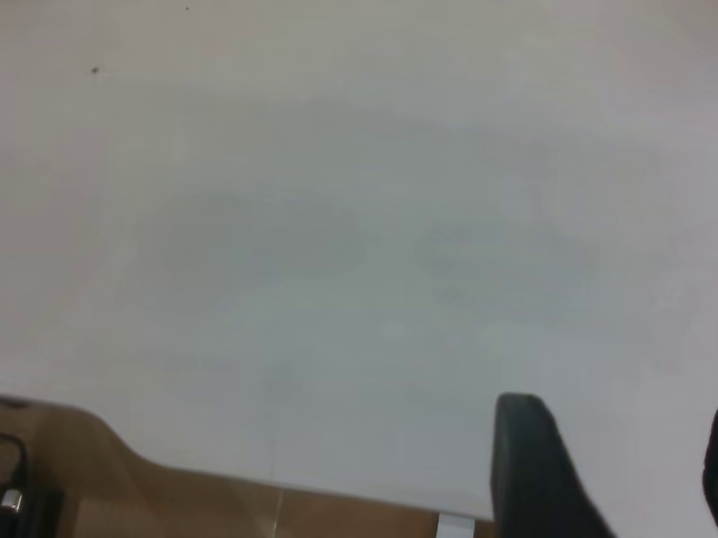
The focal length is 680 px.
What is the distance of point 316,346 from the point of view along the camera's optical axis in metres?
0.427

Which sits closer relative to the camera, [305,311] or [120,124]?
[305,311]

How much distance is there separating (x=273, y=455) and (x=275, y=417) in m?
0.022

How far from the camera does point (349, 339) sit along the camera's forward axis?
16.87 inches

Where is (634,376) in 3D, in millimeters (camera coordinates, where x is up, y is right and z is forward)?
(-62, 171, 418)

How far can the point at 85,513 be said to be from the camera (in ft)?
4.120

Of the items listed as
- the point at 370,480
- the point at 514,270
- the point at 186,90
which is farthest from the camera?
the point at 186,90

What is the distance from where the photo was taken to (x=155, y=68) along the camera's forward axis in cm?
50.5

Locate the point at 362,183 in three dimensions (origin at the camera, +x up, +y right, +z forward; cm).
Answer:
(6.3, 0.7, 46.9)

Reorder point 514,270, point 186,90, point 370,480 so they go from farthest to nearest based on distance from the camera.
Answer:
point 186,90, point 514,270, point 370,480

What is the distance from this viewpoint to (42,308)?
43.8cm

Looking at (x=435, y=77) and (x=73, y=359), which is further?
(x=435, y=77)

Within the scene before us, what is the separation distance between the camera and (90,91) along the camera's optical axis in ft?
1.635

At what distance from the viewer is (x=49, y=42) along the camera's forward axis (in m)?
0.515

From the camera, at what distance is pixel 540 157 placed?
475 mm

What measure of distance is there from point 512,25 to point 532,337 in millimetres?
244

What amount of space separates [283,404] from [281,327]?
0.048 m

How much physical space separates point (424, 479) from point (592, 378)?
0.394 ft

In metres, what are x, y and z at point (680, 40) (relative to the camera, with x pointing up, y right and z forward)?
(0.174, 0.243, 0.510)

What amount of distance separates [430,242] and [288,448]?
161 mm

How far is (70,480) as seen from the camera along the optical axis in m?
1.275

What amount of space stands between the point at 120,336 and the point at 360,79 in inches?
9.74
